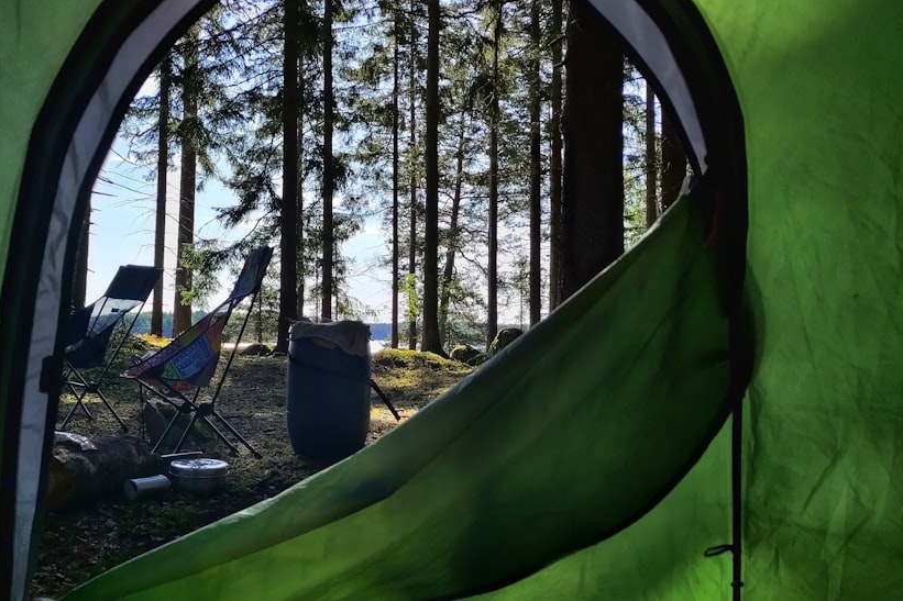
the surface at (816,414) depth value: 5.9 feet
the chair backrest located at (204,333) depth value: 12.7 feet
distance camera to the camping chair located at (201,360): 12.6 feet
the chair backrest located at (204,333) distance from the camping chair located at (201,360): 0.4 feet
